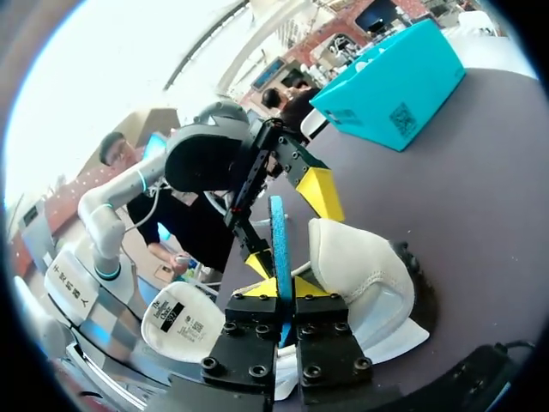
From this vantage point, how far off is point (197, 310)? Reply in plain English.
Estimated at 13.5 cm.

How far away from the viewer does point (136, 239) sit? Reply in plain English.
Roughly 186.6 cm from the viewpoint.

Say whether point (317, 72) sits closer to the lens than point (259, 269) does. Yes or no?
No.

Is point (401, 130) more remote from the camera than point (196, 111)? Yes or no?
Yes.

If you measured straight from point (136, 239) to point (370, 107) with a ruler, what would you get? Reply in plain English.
That's roughly 284.1 cm.

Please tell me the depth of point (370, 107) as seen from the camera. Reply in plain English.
Roughly 21.3 cm.

